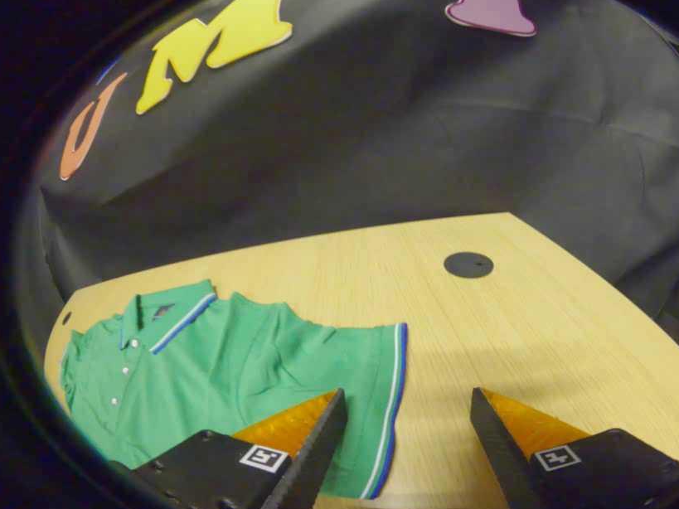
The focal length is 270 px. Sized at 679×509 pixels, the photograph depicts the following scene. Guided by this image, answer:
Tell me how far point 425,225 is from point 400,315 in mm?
194

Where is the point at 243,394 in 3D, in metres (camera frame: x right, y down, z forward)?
(-0.077, 0.107, 0.156)

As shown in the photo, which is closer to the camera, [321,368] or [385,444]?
[385,444]

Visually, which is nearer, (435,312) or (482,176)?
(435,312)

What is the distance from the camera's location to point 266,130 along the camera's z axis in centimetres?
34.0

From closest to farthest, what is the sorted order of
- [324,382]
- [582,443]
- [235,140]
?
[582,443]
[324,382]
[235,140]

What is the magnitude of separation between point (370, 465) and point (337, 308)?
151 mm

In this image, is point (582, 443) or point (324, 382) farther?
point (324, 382)

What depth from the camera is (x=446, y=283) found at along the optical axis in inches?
8.97

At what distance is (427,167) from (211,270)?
1.162ft

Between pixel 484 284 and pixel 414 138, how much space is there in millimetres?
247

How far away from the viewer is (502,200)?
347 millimetres

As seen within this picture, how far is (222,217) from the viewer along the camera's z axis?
0.433 m

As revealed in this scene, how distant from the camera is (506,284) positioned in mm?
206

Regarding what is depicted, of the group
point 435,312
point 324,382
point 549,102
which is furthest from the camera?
point 549,102

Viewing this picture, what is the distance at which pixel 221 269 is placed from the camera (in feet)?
1.173

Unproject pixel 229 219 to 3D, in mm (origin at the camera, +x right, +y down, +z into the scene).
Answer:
(-198, -72, 435)

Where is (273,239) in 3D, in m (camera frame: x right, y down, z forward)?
(-0.118, -0.030, 0.455)

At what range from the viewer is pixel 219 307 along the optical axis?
26.6 cm

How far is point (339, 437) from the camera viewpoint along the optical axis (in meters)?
0.111

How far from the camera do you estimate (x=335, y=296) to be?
0.809ft

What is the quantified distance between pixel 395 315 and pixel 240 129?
362 millimetres

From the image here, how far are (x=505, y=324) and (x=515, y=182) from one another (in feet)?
0.919
